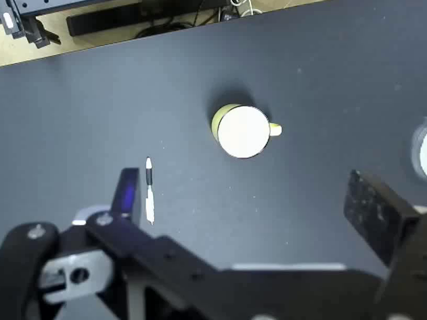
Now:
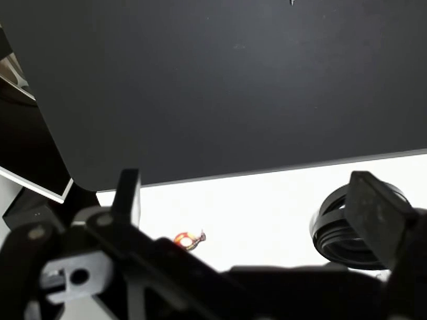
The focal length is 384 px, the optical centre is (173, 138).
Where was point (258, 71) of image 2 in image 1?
hidden
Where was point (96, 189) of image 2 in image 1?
out of view
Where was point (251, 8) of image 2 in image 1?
hidden
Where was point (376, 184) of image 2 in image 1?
on the gripper
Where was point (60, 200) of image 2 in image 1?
out of view
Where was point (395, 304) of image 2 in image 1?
on the gripper
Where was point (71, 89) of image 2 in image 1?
out of view
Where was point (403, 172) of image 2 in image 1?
out of view
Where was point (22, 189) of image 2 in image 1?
out of view
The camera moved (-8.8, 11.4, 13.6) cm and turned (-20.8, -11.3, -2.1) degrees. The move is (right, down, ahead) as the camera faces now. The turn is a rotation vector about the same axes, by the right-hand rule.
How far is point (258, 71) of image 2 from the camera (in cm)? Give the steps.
Same point in image 1: hidden, so can't triangulate
Estimated depth ≈ 71.7 cm
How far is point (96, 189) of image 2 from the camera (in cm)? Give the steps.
Same point in image 1: out of view, so can't triangulate
Estimated depth ≈ 91.3 cm
